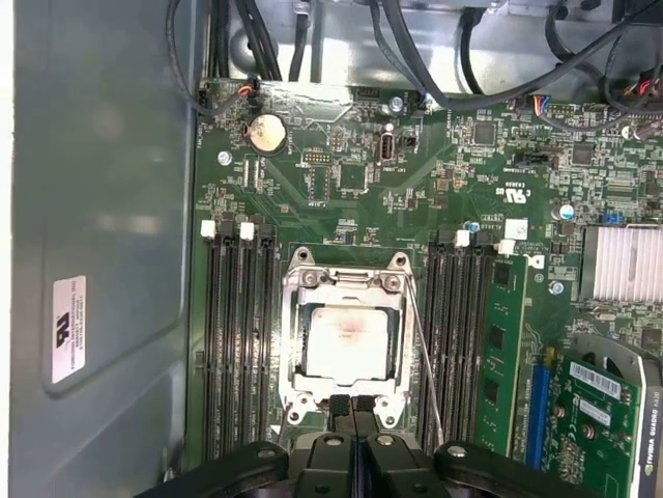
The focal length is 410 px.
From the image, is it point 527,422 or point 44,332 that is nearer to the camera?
point 44,332

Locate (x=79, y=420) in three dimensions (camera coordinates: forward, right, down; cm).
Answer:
(13.3, -8.1, 5.4)

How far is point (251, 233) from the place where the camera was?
215mm

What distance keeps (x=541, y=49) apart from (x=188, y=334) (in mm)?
268

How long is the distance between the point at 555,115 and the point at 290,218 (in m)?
0.163

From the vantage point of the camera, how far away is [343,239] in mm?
234

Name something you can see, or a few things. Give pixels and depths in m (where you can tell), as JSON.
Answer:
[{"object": "green motherboard", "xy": [342, 187], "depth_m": 0.232}, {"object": "cpu cover", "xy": [347, 283], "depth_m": 0.230}, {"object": "thin wire lever", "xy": [428, 364]}]

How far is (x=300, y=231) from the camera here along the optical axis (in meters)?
0.233

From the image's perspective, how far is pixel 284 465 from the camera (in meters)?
0.106

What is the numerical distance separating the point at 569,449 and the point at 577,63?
0.661ft

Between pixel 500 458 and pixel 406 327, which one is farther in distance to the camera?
pixel 406 327

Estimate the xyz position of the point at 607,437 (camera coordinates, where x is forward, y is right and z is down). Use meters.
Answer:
(0.185, 0.127, 0.083)

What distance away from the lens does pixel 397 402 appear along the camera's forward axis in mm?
238

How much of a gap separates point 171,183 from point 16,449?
13.3 centimetres

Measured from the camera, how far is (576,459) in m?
0.203

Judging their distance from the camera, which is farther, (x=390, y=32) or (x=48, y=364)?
(x=390, y=32)

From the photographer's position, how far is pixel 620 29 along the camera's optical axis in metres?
0.210

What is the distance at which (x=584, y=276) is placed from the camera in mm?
235
